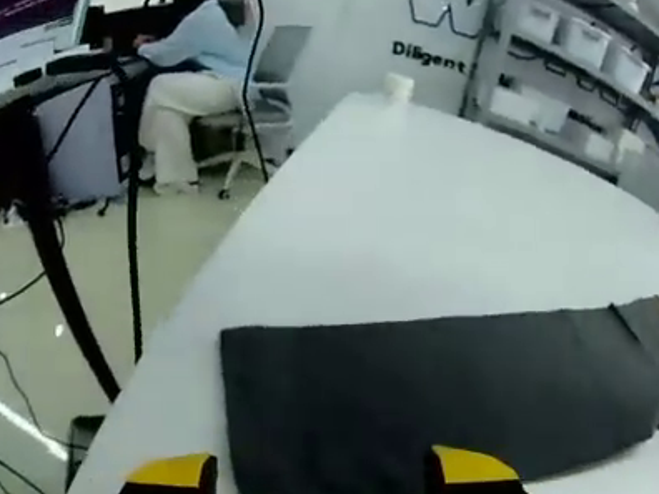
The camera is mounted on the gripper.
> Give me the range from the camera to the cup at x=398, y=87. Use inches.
29.5 inches
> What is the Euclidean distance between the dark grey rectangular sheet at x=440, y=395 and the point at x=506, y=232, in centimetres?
24.1 centimetres
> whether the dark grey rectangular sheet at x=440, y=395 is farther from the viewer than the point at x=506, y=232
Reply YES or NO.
NO
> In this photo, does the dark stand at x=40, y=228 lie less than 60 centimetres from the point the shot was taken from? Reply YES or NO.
YES
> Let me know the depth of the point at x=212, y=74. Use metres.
1.544 metres
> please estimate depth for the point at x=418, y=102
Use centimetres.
239.1 centimetres
